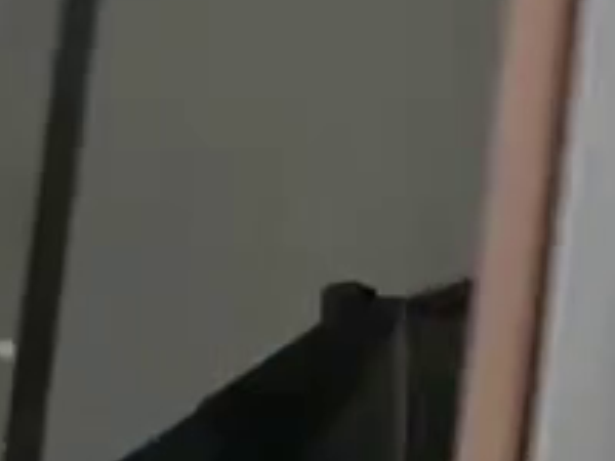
The image puts point (493, 293) at a depth of 17 centimetres.
Going straight from point (219, 431) to point (542, 235) covers 11 centimetres.
Measured from the camera, point (607, 195) is 19 centimetres away.
Point (595, 238) sits 19 centimetres from the camera.
The image puts point (542, 235) at a depth of 18 centimetres.
